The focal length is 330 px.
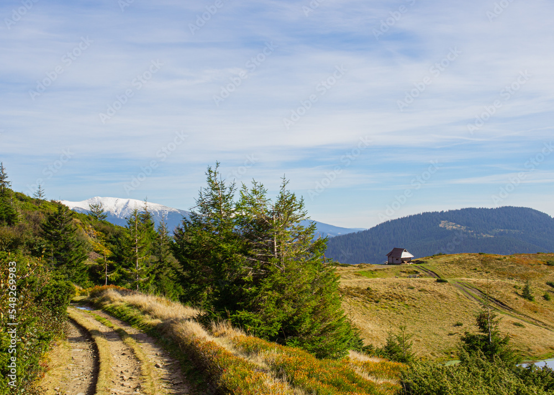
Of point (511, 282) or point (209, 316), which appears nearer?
point (209, 316)

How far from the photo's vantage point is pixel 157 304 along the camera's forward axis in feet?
61.1

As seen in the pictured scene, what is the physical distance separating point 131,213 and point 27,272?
1341 inches

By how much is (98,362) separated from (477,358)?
15.2 metres

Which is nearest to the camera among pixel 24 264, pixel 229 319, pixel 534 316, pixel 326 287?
pixel 24 264

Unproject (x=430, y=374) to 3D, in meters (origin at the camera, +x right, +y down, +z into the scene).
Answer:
(4.28, 4.92, 9.09)

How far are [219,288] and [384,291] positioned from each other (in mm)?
53228

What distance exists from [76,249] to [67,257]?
1.83 meters

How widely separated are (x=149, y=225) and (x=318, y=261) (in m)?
46.1

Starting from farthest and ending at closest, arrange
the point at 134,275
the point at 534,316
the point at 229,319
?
the point at 534,316
the point at 134,275
the point at 229,319

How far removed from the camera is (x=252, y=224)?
54.6ft

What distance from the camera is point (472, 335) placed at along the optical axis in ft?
87.4

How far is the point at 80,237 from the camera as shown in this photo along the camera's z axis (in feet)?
164

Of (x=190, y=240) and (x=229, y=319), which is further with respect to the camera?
(x=190, y=240)

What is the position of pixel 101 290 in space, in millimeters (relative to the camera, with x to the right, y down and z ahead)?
(-14834, 7849, 27516)

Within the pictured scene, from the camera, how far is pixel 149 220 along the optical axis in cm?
6022

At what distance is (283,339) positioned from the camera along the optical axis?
14789 mm

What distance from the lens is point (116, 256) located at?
4472 centimetres

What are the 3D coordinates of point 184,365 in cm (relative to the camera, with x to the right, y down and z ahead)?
(-288, 523, 1017)

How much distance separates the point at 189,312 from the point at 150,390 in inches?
356

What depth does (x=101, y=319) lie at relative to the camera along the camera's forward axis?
17.3 metres

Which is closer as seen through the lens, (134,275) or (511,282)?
(134,275)

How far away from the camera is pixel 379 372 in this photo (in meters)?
11.8
